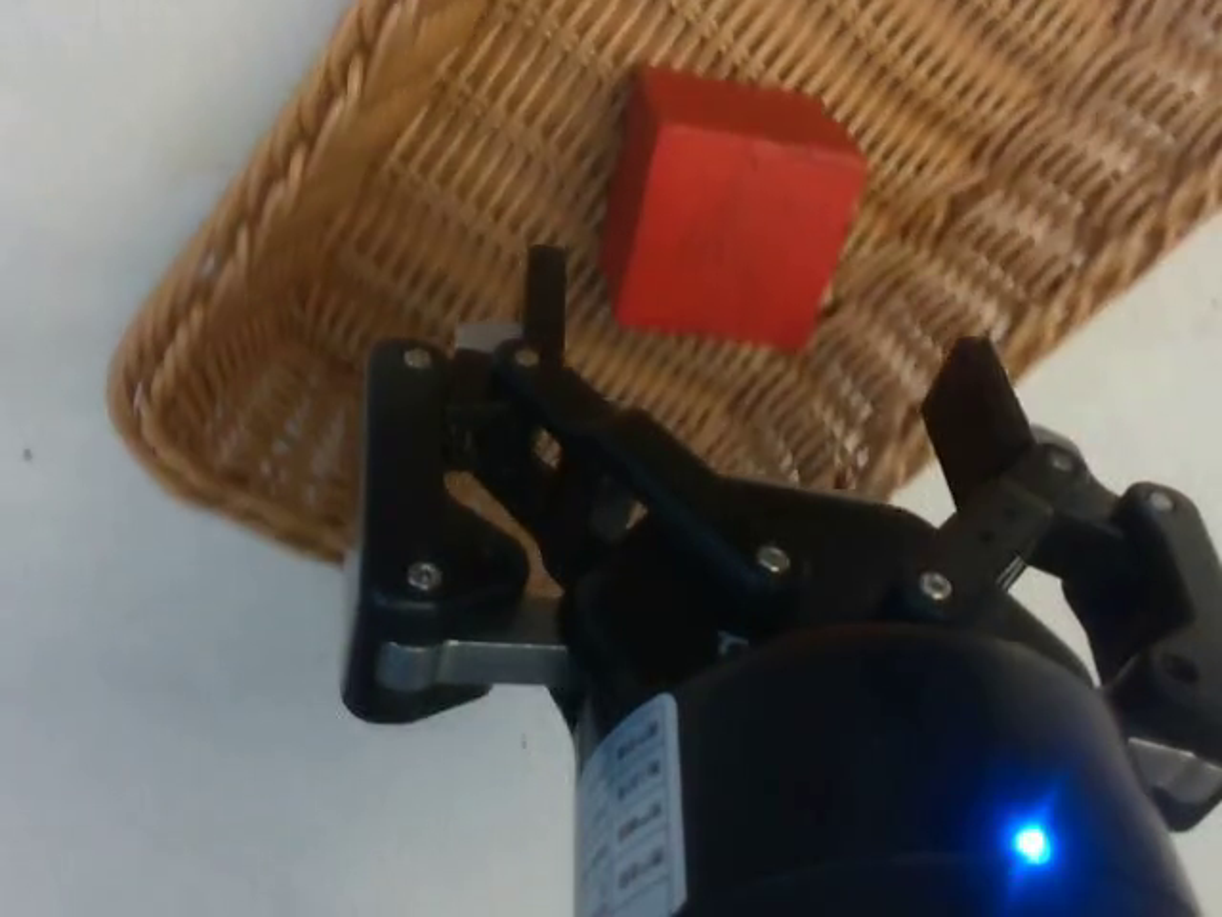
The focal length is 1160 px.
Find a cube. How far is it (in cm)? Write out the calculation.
Pixel: (730, 209)
Endpoints: (708, 338), (756, 86)
Size in the image = √((756 − 708)² + (338 − 86)²) = 257 px
Actual size ≈ 6.5 cm
Distance = focal length × actual size / size in the image = 1160 × 6.5 / 257 = 29.3 cm
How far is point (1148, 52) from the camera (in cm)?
30.1
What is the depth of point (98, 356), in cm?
34.5
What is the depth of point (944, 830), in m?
0.102
